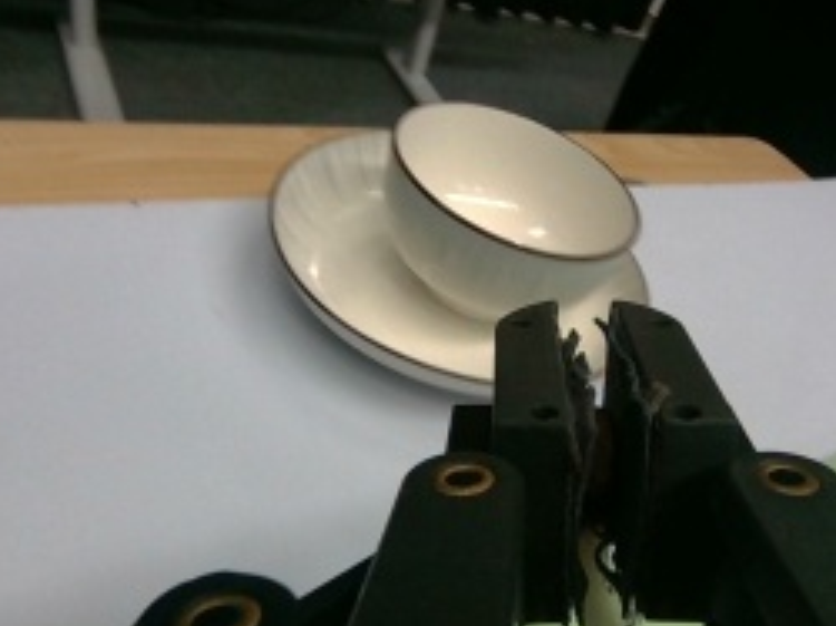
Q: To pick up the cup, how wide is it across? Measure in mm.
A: 112 mm.
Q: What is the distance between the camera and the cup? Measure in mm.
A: 365 mm.
